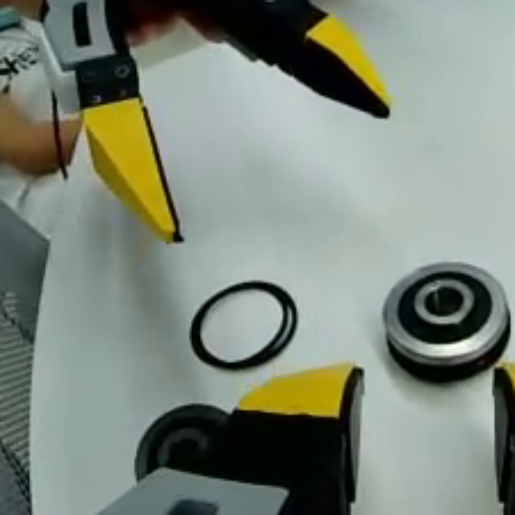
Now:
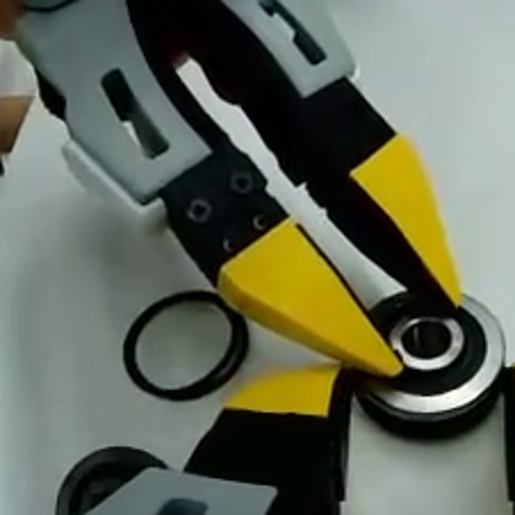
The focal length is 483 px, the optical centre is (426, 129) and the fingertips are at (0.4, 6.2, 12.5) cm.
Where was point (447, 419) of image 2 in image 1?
[461, 363]
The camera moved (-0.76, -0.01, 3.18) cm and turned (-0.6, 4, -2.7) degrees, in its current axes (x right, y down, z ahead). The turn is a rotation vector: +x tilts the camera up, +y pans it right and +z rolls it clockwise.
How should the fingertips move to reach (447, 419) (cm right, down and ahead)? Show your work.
Same point in image 1: (461, 363)
Lens distortion: too large to triangulate
Estimated depth ≈ 10.6 cm
Right of the camera ≈ 0.5 cm
Down from the camera ≈ 7.3 cm
Offset = (right, down, depth) - fingertips = (0.5, 7.3, 10.6) - (0.4, 6.2, 12.5) = (0.1, 1.1, -1.9) cm
Between the fingers? maybe
